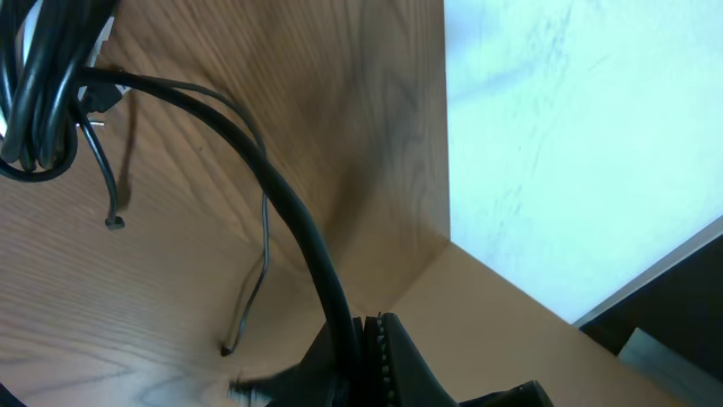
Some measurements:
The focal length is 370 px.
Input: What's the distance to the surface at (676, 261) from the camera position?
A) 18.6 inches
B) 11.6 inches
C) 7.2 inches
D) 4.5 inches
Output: A
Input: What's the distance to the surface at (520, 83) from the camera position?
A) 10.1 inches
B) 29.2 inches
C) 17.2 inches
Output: C
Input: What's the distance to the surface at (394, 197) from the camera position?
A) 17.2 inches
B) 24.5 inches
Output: B
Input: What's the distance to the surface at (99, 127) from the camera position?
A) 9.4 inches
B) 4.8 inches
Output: A
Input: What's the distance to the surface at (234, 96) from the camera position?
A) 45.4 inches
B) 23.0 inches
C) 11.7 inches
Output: C
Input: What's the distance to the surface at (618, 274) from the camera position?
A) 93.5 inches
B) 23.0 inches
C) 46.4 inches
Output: B
